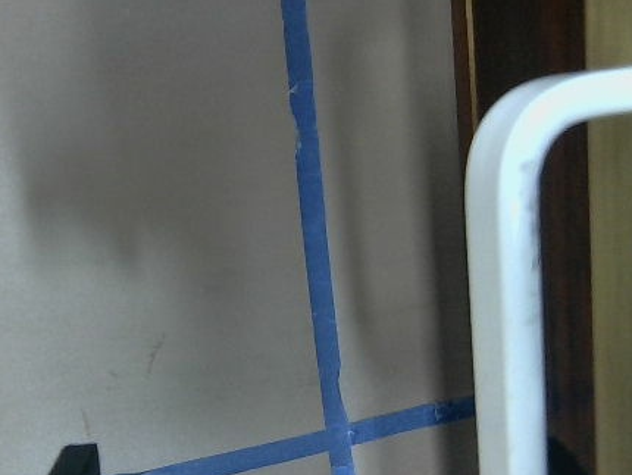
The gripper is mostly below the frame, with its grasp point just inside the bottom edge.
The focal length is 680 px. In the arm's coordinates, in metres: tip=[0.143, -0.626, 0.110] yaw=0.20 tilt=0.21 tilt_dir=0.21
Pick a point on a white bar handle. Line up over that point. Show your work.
White bar handle: at (516, 134)
Going straight down, the gripper lands at: (226, 326)
Offset right in the picture: about 0.040 m
Offset up in the picture: about 0.075 m
Picture right, in the arm's axes = (cos(yaw), sin(yaw)) = (cos(0.20), sin(0.20)) = (0.980, 0.199)
Picture up, in the arm's axes = (-sin(yaw), cos(yaw)) = (-0.199, 0.980)
Move = offset right * picture right + offset up * picture up = 0.040 * (0.980, 0.199) + 0.075 * (-0.199, 0.980) = (0.024, 0.081) m
New position = tip + move = (0.143, -0.626) + (0.024, 0.081) = (0.167, -0.545) m
Length of the move = sqrt(0.024^2 + 0.081^2) = 0.084 m
Lined up already (within 0.02 m)? 0.084 >= 0.02, so no
